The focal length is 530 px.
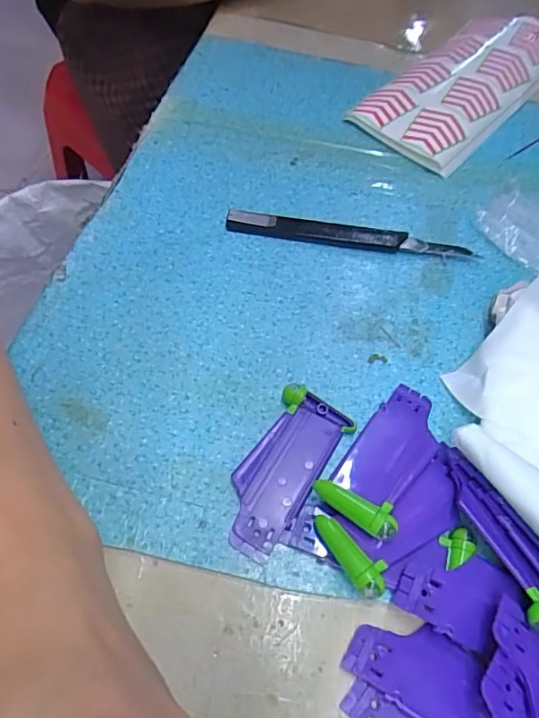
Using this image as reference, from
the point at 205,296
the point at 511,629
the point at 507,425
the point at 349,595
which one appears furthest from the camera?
the point at 205,296

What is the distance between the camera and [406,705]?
222 mm

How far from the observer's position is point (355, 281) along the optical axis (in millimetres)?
347

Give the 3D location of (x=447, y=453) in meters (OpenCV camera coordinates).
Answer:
(0.096, 0.051, 0.282)

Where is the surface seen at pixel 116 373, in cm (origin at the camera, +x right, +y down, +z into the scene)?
(-8.7, 0.8, 30.4)

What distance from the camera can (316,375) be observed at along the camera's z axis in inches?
12.28

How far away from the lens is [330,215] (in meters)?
0.374

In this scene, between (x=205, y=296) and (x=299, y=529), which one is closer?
(x=299, y=529)

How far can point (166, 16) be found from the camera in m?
0.535

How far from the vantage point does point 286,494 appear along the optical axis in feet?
0.887

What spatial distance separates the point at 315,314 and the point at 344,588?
16.0 cm

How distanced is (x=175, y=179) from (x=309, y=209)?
9.9cm

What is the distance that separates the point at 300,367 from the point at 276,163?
17.6 cm

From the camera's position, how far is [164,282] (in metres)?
0.339

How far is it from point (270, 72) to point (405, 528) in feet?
1.246

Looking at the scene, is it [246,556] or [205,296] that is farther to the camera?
[205,296]

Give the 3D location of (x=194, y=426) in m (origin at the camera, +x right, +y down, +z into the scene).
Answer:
(-0.041, 0.037, 0.292)

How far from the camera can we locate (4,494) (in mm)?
173

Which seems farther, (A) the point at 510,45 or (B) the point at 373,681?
(A) the point at 510,45

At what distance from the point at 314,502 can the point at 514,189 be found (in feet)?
0.880

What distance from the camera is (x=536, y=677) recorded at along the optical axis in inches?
8.51

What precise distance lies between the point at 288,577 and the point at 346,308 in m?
0.165

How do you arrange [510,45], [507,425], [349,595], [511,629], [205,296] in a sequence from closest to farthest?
[511,629], [349,595], [507,425], [205,296], [510,45]
